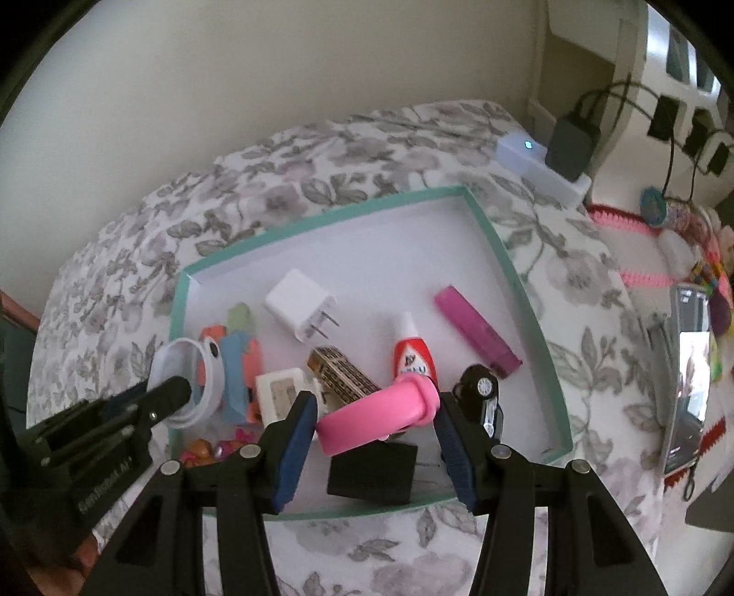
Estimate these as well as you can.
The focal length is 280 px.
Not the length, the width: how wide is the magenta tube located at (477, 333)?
roughly 2.1 centimeters
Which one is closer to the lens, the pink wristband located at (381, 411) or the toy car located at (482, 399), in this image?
the pink wristband
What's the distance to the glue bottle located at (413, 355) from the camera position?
roughly 18.0 centimeters
